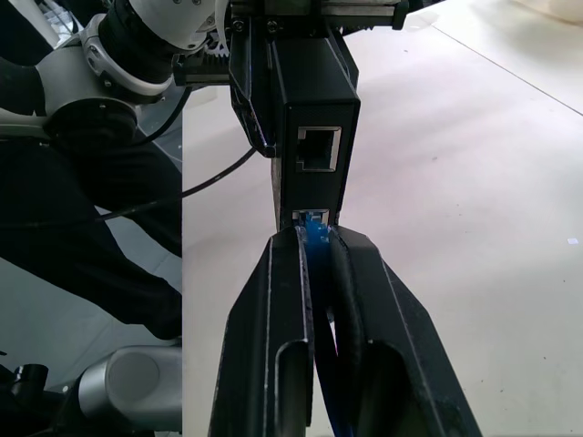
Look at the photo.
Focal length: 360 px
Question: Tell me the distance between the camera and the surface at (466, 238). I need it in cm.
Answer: 26.1 cm.

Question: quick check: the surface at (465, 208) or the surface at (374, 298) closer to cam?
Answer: The surface at (374, 298).

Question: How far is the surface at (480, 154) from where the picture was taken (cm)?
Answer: 31.5 cm.

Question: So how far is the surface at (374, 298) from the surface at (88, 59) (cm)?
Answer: 24.4 cm.

